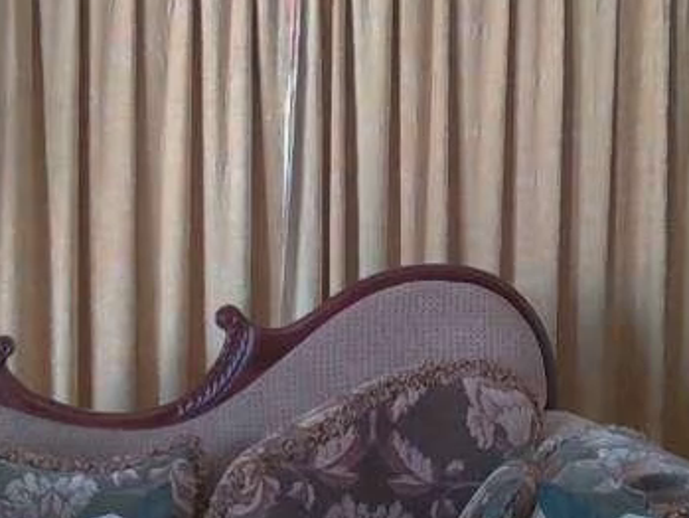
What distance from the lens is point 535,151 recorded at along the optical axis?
2533 mm

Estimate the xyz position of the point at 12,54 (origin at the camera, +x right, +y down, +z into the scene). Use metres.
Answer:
(-1.014, -0.625, 2.375)

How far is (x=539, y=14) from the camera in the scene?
8.377ft

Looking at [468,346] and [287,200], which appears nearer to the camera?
[468,346]

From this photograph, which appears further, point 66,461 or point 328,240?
point 328,240

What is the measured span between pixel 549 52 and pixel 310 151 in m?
0.833

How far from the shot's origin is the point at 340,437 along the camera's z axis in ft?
5.310

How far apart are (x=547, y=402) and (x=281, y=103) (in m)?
1.206

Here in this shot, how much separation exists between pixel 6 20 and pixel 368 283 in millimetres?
1414

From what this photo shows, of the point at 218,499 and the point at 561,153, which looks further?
the point at 561,153

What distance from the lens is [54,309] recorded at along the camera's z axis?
236.8cm

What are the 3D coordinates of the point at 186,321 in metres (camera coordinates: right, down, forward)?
(-0.493, 0.195, 2.400)

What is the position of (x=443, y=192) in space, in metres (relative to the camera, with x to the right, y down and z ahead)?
(0.315, -0.209, 2.510)

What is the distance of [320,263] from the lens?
2.440 metres

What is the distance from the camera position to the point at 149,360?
2.386 m

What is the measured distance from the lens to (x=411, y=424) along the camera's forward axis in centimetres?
162.2

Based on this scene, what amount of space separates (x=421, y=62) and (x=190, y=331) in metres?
1.122

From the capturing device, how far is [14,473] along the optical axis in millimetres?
1579

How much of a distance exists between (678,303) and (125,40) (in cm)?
195.1

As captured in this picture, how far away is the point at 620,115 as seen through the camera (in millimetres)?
2577

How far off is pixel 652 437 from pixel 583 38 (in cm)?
130.0
